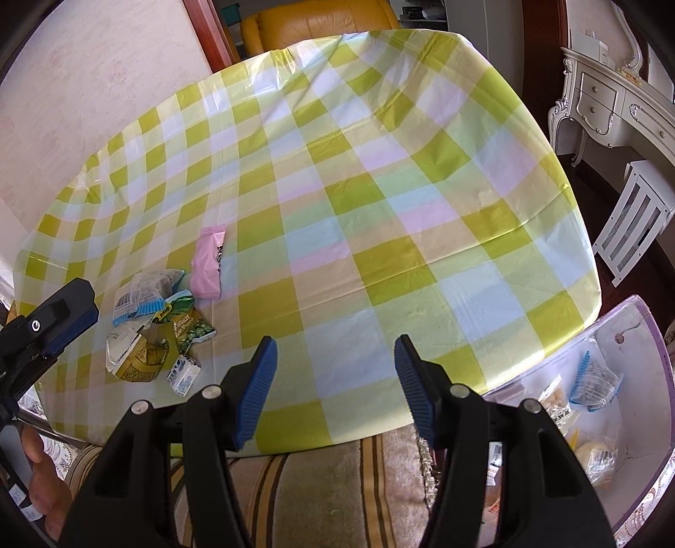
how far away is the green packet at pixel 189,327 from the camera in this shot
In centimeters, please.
Depth: 20.6 cm.
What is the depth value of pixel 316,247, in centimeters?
About 24.7 cm from the camera.
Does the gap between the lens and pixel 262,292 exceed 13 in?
no
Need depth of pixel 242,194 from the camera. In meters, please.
Roughly 0.333 m.
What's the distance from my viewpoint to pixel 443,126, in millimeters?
About 253 mm.
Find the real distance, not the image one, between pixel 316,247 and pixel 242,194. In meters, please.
Straight line: 0.165 m.
